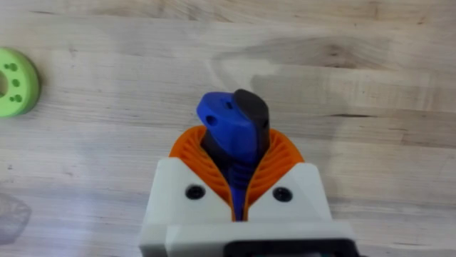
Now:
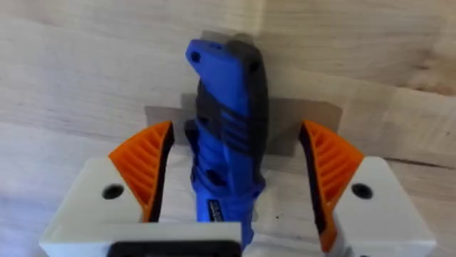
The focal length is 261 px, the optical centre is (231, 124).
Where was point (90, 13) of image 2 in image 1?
[159, 47]
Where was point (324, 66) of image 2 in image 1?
[283, 60]
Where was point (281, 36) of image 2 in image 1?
[257, 47]
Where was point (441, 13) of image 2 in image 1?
[331, 27]
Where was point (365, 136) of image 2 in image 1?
[317, 100]
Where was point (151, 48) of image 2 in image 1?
[190, 62]
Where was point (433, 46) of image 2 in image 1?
[334, 43]
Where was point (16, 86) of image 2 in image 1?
[108, 95]
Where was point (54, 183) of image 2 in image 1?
[116, 169]
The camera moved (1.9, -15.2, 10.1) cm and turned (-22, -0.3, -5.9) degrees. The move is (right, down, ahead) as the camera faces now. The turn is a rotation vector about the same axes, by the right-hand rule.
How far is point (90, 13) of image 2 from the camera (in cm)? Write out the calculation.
Match in image 1: (159, 47)
Lens distortion: small
With the camera's turn undone = (159, 47) rotated by (22, 0.3, 5.9) degrees = (160, -92)
Parallax in y = -92 - 13 = -105 px
Pixels from centre = -92 - 124 = -216 px
Depth = (focal length × move down - pixels from centre × move ahead) / parallax = (261 × (-15.2) - (-216) × 10.1) / (-105) = (-3967.2 - (-2181.6)) / (-105) = -1785.6 / (-105) = 17.0 cm
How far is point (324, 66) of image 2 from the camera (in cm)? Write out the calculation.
Match in image 1: (283, 60)
Lens distortion: small
With the camera's turn undone = (283, 60) rotated by (22, 0.3, 5.9) degrees = (308, -56)
Parallax in y = -56 - 66 = -122 px
Pixels from centre = -56 - 124 = -180 px
Depth = (focal length × move down - pixels from centre × move ahead) / parallax = (261 × (-15.2) - (-180) × 10.1) / (-122) = (-3967.2 - (-1818)) / (-122) = -2149.2 / (-122) = 17.6 cm
